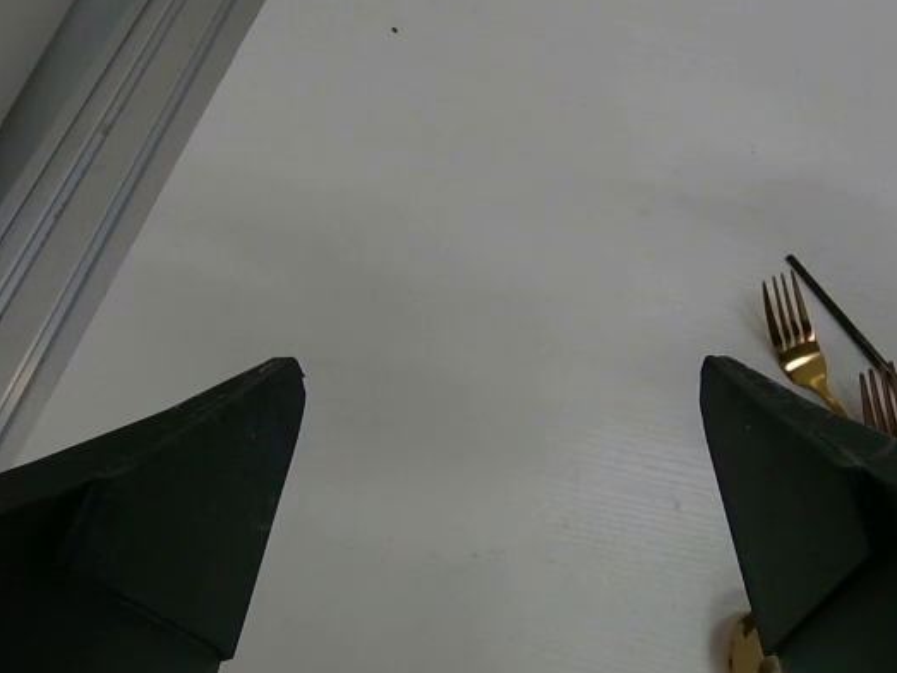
the metal rail near x=90, y=167 ahead of fingertips along the gripper's pointing direction - 0.208 m
the metal rail near x=90, y=167 lateral side relative to the gripper - Left
